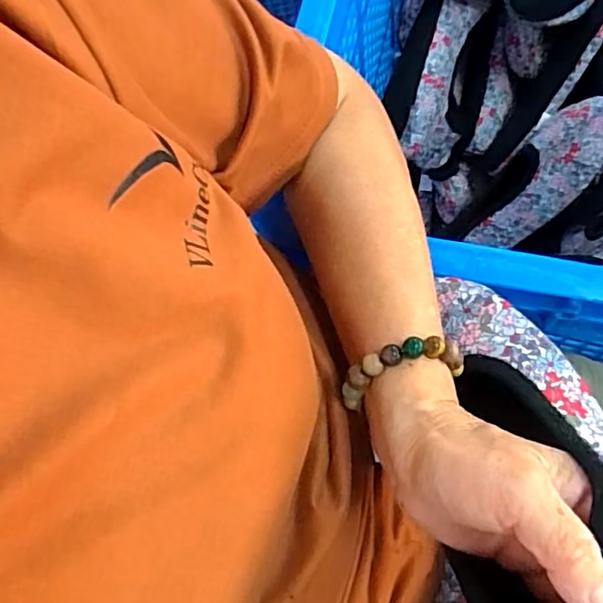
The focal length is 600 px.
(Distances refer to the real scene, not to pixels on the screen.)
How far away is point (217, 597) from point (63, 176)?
0.481 feet

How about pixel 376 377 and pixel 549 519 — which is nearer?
pixel 549 519

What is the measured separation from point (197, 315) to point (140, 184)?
0.151ft

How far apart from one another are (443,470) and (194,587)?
96 millimetres

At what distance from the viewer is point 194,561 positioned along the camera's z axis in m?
0.210

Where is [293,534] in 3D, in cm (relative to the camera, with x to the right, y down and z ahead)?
(-0.1, 10.2, 25.8)

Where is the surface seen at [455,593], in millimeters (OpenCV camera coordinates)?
(101, 189, 366)

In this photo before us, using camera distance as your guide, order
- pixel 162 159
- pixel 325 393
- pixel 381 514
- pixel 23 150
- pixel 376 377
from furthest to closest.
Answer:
pixel 381 514
pixel 325 393
pixel 376 377
pixel 162 159
pixel 23 150

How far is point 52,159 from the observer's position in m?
0.185

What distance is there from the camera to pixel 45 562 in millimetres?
189

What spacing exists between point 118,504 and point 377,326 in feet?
0.420

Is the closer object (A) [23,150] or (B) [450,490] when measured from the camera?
(A) [23,150]

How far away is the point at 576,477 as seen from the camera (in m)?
0.214

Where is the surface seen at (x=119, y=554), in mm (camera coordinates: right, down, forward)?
(-56, 82, 200)

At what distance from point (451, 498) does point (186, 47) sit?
0.198 m

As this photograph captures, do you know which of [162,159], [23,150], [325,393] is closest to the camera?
[23,150]

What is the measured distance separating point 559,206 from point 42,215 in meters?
0.561

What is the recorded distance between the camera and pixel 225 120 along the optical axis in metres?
0.269

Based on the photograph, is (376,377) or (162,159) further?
(376,377)

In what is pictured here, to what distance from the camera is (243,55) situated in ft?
0.878

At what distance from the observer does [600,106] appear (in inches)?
22.73

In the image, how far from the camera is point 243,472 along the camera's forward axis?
21.8 cm

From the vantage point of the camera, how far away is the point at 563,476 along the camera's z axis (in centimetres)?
21.4
